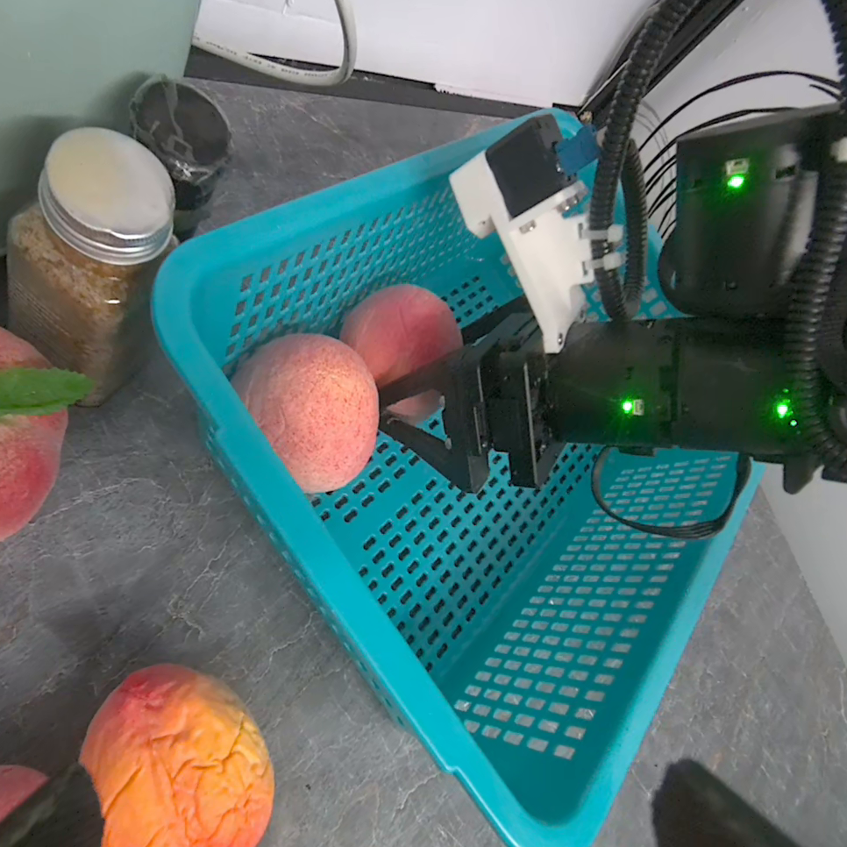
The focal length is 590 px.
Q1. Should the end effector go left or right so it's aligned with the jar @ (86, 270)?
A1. left

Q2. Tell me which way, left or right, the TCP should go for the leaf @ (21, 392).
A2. left

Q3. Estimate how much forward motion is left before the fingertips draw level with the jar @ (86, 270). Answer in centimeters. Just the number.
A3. 15.3

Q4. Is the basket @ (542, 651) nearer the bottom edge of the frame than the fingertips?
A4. no

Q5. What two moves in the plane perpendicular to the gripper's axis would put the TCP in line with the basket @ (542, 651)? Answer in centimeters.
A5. right: 9.1 and down: 14.6

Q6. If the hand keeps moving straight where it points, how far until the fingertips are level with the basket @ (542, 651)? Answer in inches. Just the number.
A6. 7.0

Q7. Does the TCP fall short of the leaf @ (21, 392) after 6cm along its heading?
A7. yes

